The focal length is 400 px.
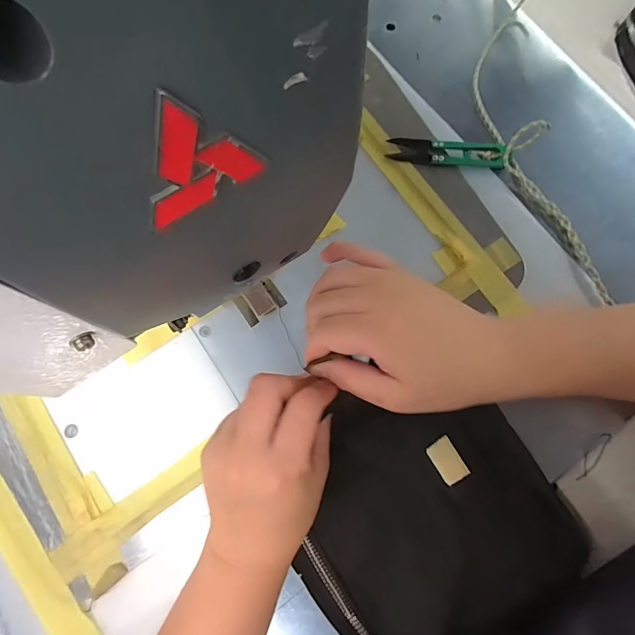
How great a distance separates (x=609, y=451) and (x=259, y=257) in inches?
11.97

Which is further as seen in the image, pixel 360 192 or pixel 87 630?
pixel 360 192

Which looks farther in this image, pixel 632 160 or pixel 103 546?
pixel 632 160

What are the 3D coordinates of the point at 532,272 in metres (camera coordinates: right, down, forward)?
(0.174, -0.037, 0.320)

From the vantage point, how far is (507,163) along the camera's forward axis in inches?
13.06

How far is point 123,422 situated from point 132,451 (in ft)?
0.072

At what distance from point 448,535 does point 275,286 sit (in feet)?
0.719

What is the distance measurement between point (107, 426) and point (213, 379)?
0.082 metres

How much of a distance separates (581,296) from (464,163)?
0.146m

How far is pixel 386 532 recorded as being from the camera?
27.2cm

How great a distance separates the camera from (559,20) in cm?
41.9

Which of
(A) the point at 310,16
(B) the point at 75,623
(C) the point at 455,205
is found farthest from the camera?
(C) the point at 455,205

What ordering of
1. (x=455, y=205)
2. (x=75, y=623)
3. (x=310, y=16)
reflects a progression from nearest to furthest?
(x=310, y=16) → (x=75, y=623) → (x=455, y=205)

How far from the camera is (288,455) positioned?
0.201m

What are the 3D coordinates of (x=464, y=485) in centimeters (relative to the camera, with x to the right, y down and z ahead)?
(10.3, 11.7, 27.6)

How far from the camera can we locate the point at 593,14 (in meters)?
0.416

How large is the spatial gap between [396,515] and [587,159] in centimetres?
34.4

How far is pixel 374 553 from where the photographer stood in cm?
26.9

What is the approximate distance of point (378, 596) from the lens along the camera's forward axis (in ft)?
0.853

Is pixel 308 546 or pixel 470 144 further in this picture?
pixel 470 144

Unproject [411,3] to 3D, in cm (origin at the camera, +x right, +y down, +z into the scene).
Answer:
(9.2, -30.8, 38.9)

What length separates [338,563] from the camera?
0.867 feet

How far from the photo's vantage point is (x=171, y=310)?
165 millimetres
